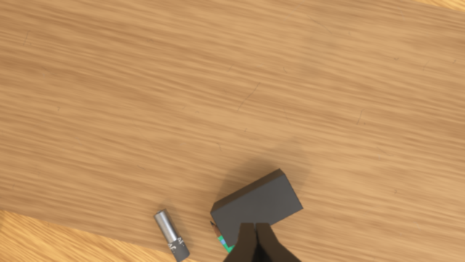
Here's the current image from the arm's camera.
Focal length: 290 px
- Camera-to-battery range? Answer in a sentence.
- In camera coordinates, the battery has a depth of 27.3 centimetres.
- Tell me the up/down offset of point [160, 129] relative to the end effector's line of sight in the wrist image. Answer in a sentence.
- On the wrist cam picture, point [160, 129] is away from where the fingers aim, vertically, by 5.8 centimetres up.
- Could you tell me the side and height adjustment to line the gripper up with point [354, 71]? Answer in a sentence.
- Relative to where the gripper currently aims, point [354, 71] lies 10.4 centimetres right and 11.4 centimetres up.
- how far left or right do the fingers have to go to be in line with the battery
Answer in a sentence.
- The left-right offset of the battery with respect to the end effector is 7.1 centimetres left.
